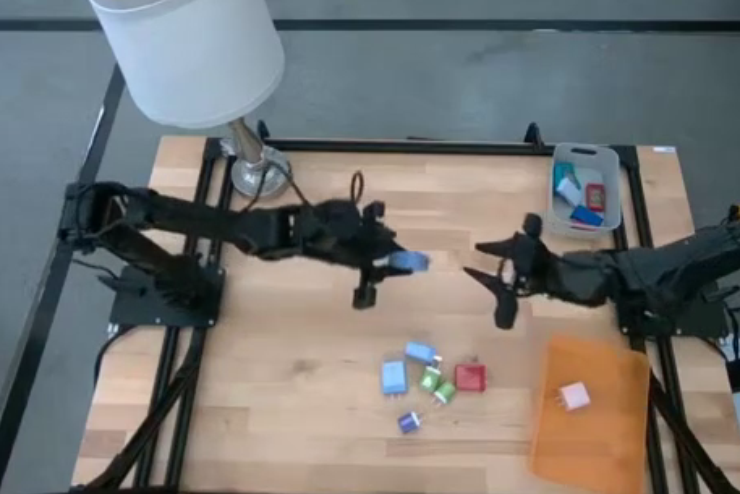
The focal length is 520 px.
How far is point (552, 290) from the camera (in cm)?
78.6
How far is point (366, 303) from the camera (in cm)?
82.0
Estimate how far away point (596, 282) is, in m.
0.69
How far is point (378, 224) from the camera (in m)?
0.81
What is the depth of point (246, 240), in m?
0.76
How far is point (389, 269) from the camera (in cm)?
86.8
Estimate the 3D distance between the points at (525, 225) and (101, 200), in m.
0.62
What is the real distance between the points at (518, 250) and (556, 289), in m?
0.09
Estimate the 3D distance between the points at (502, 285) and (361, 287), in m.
0.22
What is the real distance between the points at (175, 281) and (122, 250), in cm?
13.6
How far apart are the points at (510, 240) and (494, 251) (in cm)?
4.4
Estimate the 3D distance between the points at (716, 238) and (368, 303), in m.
0.51
